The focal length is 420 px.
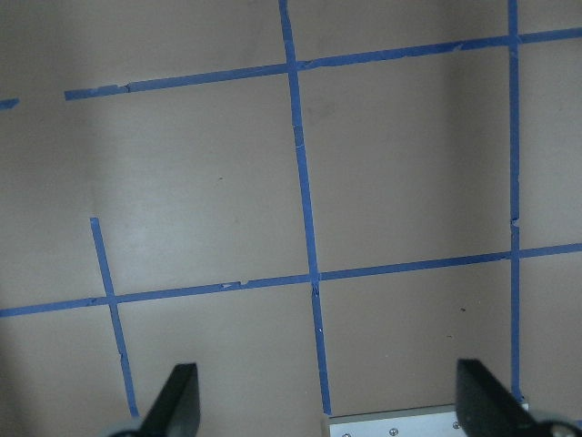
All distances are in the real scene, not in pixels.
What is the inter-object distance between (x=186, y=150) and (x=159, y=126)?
0.129 feet

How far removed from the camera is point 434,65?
0.452 metres

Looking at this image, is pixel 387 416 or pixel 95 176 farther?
pixel 387 416

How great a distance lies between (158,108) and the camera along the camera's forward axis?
46.0 centimetres

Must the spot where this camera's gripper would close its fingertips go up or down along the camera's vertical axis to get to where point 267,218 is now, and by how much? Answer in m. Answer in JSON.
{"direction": "up", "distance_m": 0.057}

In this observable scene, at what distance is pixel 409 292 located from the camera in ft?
1.661

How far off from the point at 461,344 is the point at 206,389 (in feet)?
1.063

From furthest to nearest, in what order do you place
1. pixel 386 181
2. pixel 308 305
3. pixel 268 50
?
pixel 308 305 > pixel 386 181 > pixel 268 50

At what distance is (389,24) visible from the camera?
443 mm

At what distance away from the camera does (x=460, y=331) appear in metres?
0.517

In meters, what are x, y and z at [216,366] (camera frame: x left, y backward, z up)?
(0.099, -0.526, -0.188)

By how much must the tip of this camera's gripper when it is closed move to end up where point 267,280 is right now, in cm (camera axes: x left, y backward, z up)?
(4.5, -34.3, -1.8)

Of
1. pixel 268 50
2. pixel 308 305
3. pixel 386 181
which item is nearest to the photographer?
pixel 268 50

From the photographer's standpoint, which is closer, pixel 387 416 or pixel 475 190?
pixel 475 190

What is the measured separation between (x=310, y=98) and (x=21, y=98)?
316 millimetres

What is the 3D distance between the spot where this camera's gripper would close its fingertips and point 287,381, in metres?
0.400

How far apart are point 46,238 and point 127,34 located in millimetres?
250

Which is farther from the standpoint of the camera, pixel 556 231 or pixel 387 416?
pixel 387 416

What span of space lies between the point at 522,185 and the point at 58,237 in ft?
1.769

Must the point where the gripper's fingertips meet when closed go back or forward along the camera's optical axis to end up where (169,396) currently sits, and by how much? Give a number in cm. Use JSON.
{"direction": "back", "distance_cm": 3.8}

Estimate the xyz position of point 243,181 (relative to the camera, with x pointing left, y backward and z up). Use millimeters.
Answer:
(60, -477, 39)

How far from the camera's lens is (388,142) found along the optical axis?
469 millimetres

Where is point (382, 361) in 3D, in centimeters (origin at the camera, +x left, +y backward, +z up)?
(-10.7, -52.5, -18.2)

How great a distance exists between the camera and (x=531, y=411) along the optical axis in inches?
21.30

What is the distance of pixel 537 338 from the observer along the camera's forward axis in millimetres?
520

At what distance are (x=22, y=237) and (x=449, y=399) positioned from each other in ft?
1.836

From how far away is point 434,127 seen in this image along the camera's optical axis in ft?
1.527
